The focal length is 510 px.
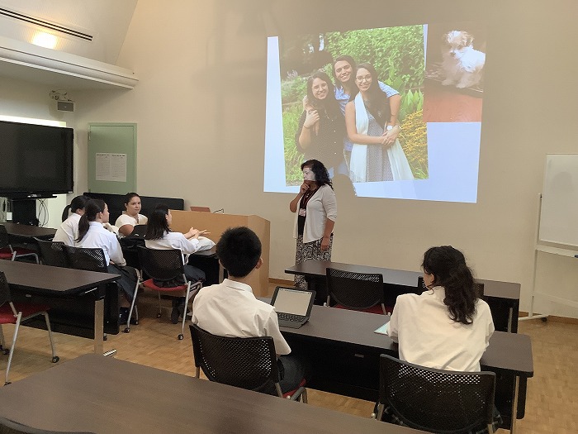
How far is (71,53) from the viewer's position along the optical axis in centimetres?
705

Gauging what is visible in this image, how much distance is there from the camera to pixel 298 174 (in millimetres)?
6430

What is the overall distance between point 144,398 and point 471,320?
1.23 metres

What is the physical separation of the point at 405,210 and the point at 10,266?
4.00 metres

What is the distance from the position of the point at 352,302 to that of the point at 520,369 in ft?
5.83

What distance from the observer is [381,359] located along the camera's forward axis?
1918 millimetres

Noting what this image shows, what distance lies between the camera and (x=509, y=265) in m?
5.41

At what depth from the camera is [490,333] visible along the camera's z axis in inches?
83.0

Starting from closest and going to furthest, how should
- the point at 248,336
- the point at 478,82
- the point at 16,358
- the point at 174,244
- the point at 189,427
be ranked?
1. the point at 189,427
2. the point at 248,336
3. the point at 16,358
4. the point at 174,244
5. the point at 478,82

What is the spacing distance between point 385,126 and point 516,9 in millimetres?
1750

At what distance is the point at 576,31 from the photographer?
16.5ft

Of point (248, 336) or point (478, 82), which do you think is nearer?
point (248, 336)

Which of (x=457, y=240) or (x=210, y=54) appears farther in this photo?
(x=210, y=54)

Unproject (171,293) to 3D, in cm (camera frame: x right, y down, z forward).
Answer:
(-107, 69, 468)

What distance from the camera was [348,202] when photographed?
6145mm

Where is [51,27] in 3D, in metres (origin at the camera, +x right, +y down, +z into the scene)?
(-3.05, -2.43, 6.60)

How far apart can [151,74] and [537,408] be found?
249 inches

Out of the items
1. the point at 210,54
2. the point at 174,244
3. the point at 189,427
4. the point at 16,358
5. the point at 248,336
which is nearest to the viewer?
the point at 189,427

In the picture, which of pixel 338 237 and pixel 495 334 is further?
pixel 338 237

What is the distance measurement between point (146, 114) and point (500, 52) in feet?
15.6

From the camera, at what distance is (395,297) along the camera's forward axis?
3873mm

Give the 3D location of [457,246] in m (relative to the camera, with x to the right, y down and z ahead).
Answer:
(1.84, 0.33, 5.63)

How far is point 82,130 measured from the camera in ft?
26.3
